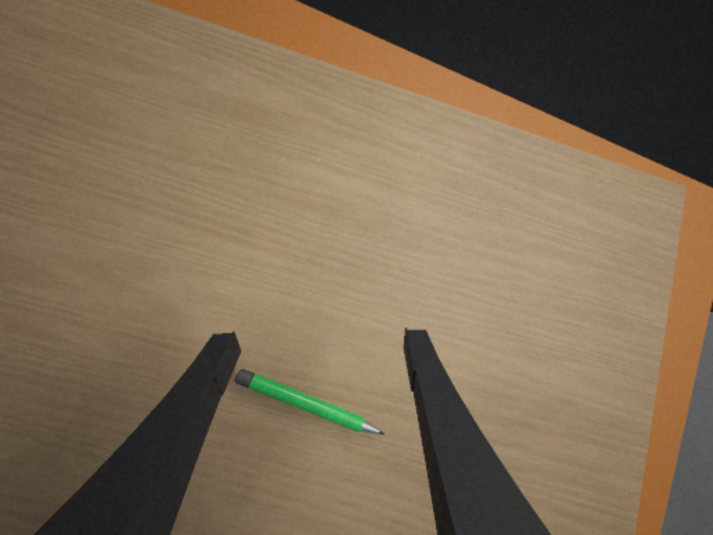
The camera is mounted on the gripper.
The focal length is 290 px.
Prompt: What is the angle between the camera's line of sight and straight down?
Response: 8°

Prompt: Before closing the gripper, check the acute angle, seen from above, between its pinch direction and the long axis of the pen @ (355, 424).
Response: 24°

